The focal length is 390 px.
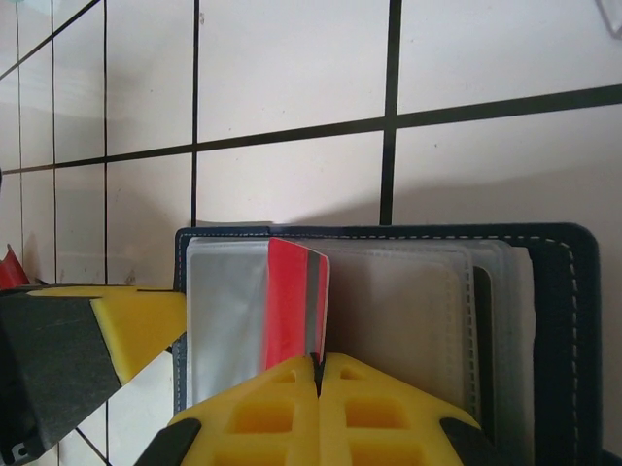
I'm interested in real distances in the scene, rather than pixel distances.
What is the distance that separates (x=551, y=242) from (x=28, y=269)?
42.7 centimetres

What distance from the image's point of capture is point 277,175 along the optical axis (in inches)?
5.51

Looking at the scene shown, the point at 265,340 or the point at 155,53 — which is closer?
the point at 265,340

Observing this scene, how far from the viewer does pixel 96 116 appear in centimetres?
24.6

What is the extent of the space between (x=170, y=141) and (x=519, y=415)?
0.582 feet

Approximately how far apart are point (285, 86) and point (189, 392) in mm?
134

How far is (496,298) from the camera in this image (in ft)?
0.290

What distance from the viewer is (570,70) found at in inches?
3.19

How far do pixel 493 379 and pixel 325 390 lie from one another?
0.044 meters

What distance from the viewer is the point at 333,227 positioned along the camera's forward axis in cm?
12.3

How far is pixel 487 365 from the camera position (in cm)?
8.9

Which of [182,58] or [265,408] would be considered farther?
[182,58]

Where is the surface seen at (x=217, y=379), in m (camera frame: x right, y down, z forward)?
(-0.038, 0.058, 0.155)

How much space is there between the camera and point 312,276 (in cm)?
10.3

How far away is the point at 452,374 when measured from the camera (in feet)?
0.296

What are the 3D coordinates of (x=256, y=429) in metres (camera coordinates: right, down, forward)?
(-0.010, 0.036, 0.072)

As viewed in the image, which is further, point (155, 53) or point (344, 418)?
point (155, 53)

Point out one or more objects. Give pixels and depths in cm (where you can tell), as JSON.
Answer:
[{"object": "red card", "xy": [292, 301], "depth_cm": 11.2}, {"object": "clear sleeve", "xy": [408, 311]}]
